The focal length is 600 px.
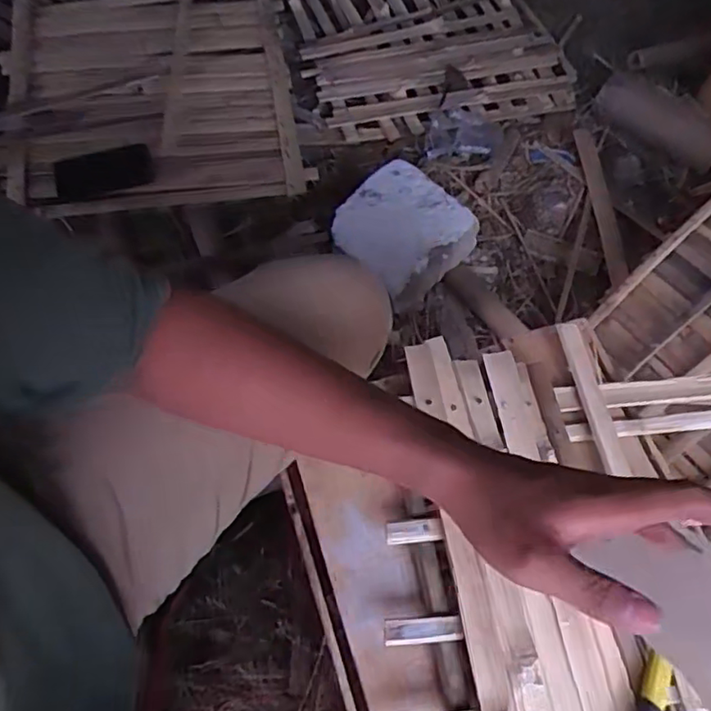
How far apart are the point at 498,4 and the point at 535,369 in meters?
0.954

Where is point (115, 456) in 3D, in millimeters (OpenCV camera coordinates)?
(-186, 78, 465)

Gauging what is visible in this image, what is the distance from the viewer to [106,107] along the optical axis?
0.935 m

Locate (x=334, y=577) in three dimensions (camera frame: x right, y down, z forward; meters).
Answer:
(-0.019, 0.198, 0.537)

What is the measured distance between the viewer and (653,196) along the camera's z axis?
110.3 centimetres

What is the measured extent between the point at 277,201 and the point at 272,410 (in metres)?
0.689

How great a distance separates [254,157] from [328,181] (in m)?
0.144

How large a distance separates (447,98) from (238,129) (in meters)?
0.393

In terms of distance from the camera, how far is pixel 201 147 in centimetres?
97.5

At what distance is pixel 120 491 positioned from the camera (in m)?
0.481

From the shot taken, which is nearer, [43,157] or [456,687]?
[456,687]

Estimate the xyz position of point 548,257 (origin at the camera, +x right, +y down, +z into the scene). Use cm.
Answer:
(34.1, -17.3, 106.4)

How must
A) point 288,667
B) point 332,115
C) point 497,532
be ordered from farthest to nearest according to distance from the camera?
1. point 332,115
2. point 288,667
3. point 497,532

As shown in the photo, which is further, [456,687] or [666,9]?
[666,9]

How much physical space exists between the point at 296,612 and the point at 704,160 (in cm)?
104.7

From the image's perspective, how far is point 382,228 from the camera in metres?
0.936

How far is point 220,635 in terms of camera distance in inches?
31.81

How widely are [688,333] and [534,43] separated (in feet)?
2.248

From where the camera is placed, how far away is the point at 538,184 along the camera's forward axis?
111.0 centimetres

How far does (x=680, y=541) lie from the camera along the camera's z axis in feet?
1.212

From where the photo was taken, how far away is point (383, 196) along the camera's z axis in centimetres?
94.4

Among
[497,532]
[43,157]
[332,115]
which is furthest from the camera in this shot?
[332,115]

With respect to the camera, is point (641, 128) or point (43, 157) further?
point (641, 128)
